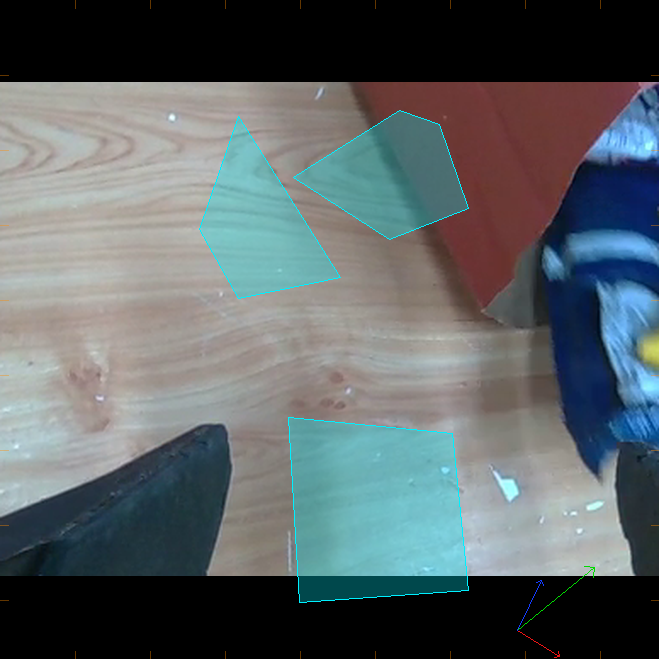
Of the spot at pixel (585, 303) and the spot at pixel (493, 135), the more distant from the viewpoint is the spot at pixel (585, 303).
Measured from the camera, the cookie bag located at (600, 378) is 226 millimetres away.
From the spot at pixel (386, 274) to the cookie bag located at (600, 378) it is 102 millimetres.
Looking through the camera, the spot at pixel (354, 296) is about 282 millimetres away.
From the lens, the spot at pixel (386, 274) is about 287 millimetres away.
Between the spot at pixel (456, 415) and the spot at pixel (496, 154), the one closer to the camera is the spot at pixel (496, 154).
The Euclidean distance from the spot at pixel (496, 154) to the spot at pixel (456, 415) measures 115 millimetres.
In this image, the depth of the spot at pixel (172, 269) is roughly 273 millimetres.
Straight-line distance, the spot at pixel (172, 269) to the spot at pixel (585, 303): 162 millimetres.
